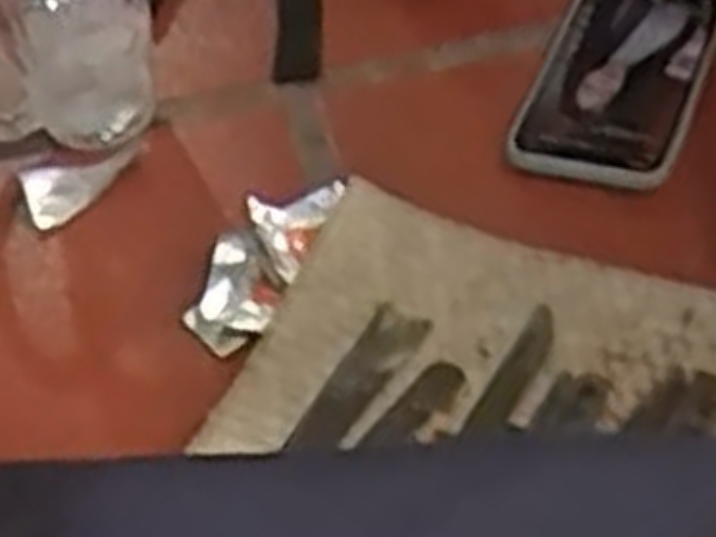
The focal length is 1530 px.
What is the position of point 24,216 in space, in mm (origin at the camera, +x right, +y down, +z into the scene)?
(-159, -25, 736)

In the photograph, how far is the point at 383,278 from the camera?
0.67m

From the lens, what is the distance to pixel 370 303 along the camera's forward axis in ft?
2.18

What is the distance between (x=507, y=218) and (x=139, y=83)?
209 mm

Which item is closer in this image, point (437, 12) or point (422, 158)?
point (422, 158)

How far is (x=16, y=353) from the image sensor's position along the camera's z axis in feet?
2.27

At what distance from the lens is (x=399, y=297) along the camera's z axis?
2.205 ft

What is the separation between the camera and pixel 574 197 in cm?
70.1

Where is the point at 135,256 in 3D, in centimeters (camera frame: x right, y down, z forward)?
(-10.4, -0.5, 71.6)

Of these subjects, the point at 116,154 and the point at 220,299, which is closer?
the point at 220,299

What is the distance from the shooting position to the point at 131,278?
70.9 cm

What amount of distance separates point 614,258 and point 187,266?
19.5cm

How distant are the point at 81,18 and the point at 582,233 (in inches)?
10.11

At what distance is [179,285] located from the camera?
2.293ft

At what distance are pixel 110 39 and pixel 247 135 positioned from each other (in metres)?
0.08

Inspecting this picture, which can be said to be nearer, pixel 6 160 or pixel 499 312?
pixel 499 312

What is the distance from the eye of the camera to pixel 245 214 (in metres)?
0.71

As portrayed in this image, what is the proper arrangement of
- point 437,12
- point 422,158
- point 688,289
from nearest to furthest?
point 688,289 < point 422,158 < point 437,12

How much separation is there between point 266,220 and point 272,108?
0.10 metres

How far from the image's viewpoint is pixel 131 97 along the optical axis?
78.0cm

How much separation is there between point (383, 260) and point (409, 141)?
100mm

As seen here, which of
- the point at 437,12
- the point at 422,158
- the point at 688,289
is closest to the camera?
the point at 688,289

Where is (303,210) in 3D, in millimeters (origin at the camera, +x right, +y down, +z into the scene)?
(-25, -27, 702)
